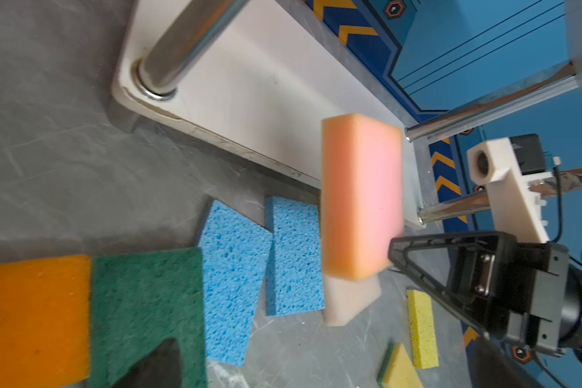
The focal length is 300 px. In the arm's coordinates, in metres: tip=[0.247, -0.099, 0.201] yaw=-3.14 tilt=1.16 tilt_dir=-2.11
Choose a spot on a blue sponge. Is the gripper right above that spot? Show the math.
Blue sponge: pixel (295, 276)
Going straight down, the gripper lands at: (122, 348)
Gap right in the image ≈ 0.158 m
Gap up in the image ≈ 0.063 m
Image right, in the arm's axes = (cos(yaw), sin(yaw)) = (cos(-3.14), sin(-3.14)) = (-1.000, -0.002)
Image up, in the arm's axes = (-sin(yaw), cos(yaw)) = (0.002, -1.000)
Move = gap right × image right + gap up × image up = 0.158 × (-1.000, -0.002) + 0.063 × (0.002, -1.000) = (-0.158, -0.063) m
New position = tip + move = (0.247, -0.099) + (-0.158, -0.063) = (0.089, -0.162) m
Length of the move = √((-0.158)² + (-0.063)²) = 0.170 m
Lined up (within 0.02 m)? 0.170 ≥ 0.02, so no
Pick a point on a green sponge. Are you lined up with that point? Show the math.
Green sponge: pixel (145, 287)
Going straight down, the gripper lands at: (122, 348)
Gap right in the image ≈ 0.004 m
Gap up in the image ≈ 0.036 m
Image right, in the arm's axes = (cos(yaw), sin(yaw)) = (cos(-3.14), sin(-3.14)) = (-1.000, -0.002)
Image up, in the arm's axes = (-sin(yaw), cos(yaw)) = (0.002, -1.000)
Move = gap right × image right + gap up × image up = 0.004 × (-1.000, -0.002) + 0.036 × (0.002, -1.000) = (-0.004, -0.036) m
New position = tip + move = (0.247, -0.099) + (-0.004, -0.036) = (0.243, -0.135) m
Length of the move = √((-0.004)² + (-0.036)²) = 0.036 m
Lined up (within 0.02 m)? 0.036 ≥ 0.02, so no
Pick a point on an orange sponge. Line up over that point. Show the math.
Orange sponge: pixel (1, 318)
Going straight down, the gripper lands at: (122, 348)
Gap right in the image ≈ -0.061 m
Gap up in the image ≈ 0.015 m
Image right, in the arm's axes = (cos(yaw), sin(yaw)) = (cos(-3.14), sin(-3.14)) = (-1.000, -0.002)
Image up, in the arm's axes = (-sin(yaw), cos(yaw)) = (0.002, -1.000)
Move = gap right × image right + gap up × image up = -0.061 × (-1.000, -0.002) + 0.015 × (0.002, -1.000) = (0.061, -0.015) m
New position = tip + move = (0.247, -0.099) + (0.061, -0.015) = (0.308, -0.114) m
Length of the move = √(0.061² + (-0.015)²) = 0.063 m
Lined up before moving (within 0.02 m)? 0.063 ≥ 0.02, so no
